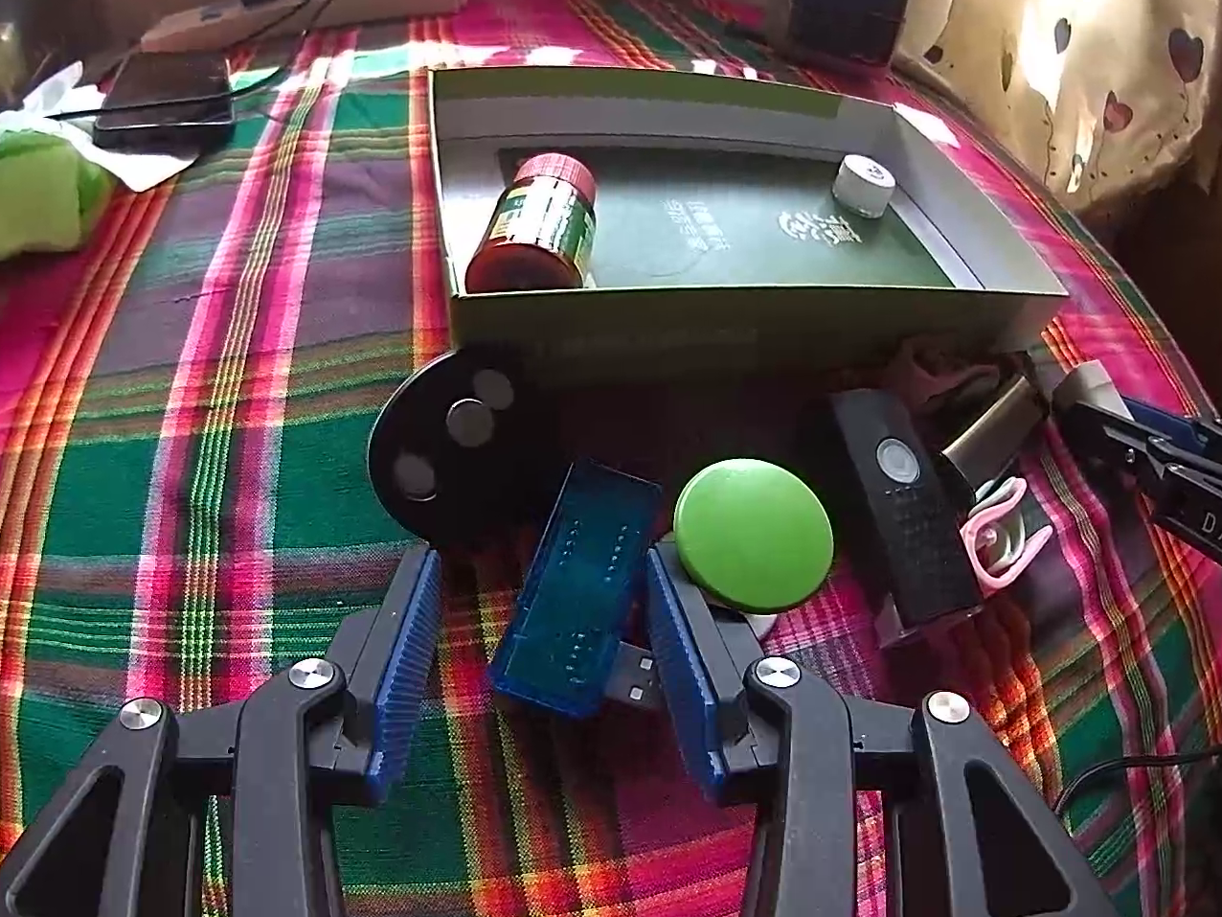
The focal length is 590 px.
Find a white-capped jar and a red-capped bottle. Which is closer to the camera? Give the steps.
White-capped jar: at (863, 186), depth ≈ 22.0 cm
Red-capped bottle: at (540, 227), depth ≈ 14.9 cm
Compare the depths: 14.9 < 22.0
Answer: red-capped bottle
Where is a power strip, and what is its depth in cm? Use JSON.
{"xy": [310, 11], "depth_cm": 34.4}
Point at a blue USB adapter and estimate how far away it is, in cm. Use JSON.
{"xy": [578, 591], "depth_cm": 11.2}
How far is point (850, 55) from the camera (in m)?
0.36
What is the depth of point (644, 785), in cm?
10.2
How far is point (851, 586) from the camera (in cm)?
13.0
